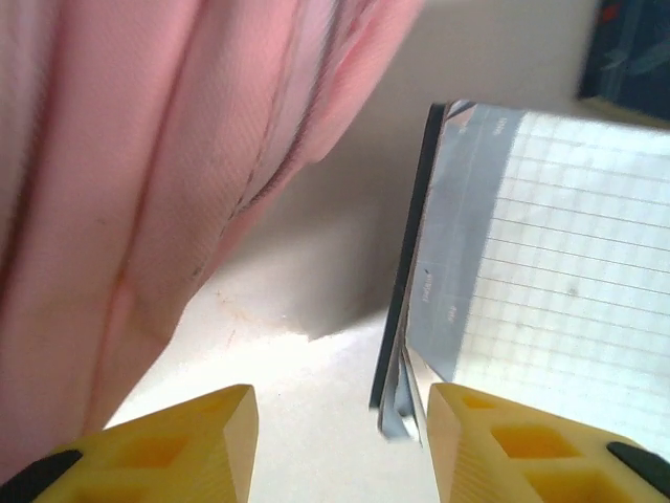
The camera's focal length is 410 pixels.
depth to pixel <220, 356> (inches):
5.2
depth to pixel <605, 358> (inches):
4.0
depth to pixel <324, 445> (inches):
6.1
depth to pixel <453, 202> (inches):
3.9
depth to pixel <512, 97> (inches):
6.3
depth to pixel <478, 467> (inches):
2.5
